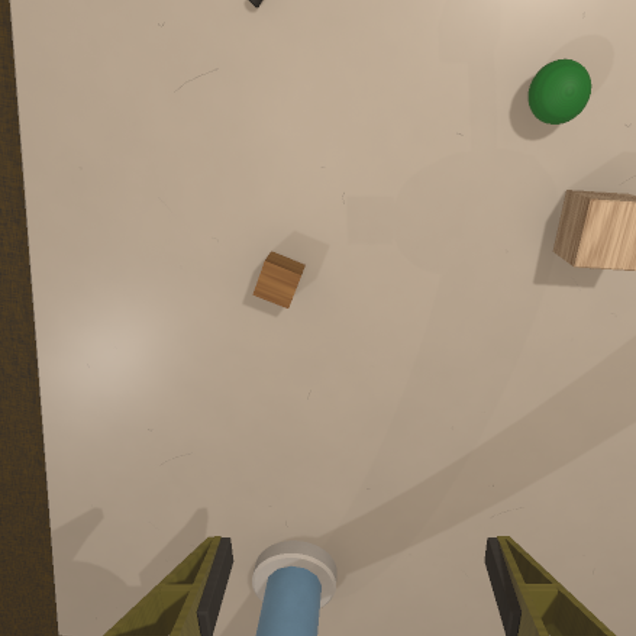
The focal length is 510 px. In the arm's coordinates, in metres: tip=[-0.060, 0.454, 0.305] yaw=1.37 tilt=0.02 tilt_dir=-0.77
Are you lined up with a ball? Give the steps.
Ball: at (559, 91)
Going straight down, the gripper lands at: (363, 242)
Offset right in the picture: about 0.125 m
Offset up in the picture: about 0.107 m
Picture right, in the arm's axes = (cos(yaw), sin(yaw)) = (cos(1.37), sin(1.37)) = (0.199, 0.980)
Picture up, in the arm's axes = (-sin(yaw), cos(yaw)) = (-0.980, 0.199)
Move = offset right * picture right + offset up * picture up = 0.125 * (0.199, 0.980) + 0.107 * (-0.980, 0.199) = (-0.080, 0.144) m
Target = tip + move = (-0.060, 0.454) + (-0.080, 0.144) = (-0.140, 0.598) m
Distance to move = sqrt((-0.080)^2 + 0.144^2) = 0.165 m
Lined up (within 0.02 m)? 0.165 >= 0.02, so no
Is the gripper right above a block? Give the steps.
Block: at (278, 280)
Going straight down, the gripper lands at: (363, 242)
Offset right in the picture: about -0.065 m
Offset up in the picture: about -0.022 m
Picture right, in the arm's axes = (cos(yaw), sin(yaw)) = (cos(1.37), sin(1.37)) = (0.199, 0.980)
Picture up, in the arm's axes = (-sin(yaw), cos(yaw)) = (-0.980, 0.199)
Move = offset right * picture right + offset up * picture up = -0.065 * (0.199, 0.980) + (-0.022) * (-0.980, 0.199) = (0.009, -0.068) m
Target = tip + move = (-0.060, 0.454) + (0.009, -0.068) = (-0.051, 0.386) m
Distance to move = sqrt(0.009^2 + (-0.068)^2) = 0.069 m
Lined up (within 0.02 m)? 0.069 >= 0.02, so no
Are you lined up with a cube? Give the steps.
Cube: at (604, 229)
Going straight down, the gripper lands at: (363, 242)
Offset right in the picture: about 0.167 m
Offset up in the picture: about 0.021 m
Picture right, in the arm's axes = (cos(yaw), sin(yaw)) = (cos(1.37), sin(1.37)) = (0.199, 0.980)
Picture up, in the arm's axes = (-sin(yaw), cos(yaw)) = (-0.980, 0.199)
Move = offset right * picture right + offset up * picture up = 0.167 * (0.199, 0.980) + 0.021 * (-0.980, 0.199) = (0.013, 0.168) m
Target = tip + move = (-0.060, 0.454) + (0.013, 0.168) = (-0.047, 0.622) m
Distance to move = sqrt(0.013^2 + 0.168^2) = 0.169 m
Lined up (within 0.02 m)? 0.169 >= 0.02, so no
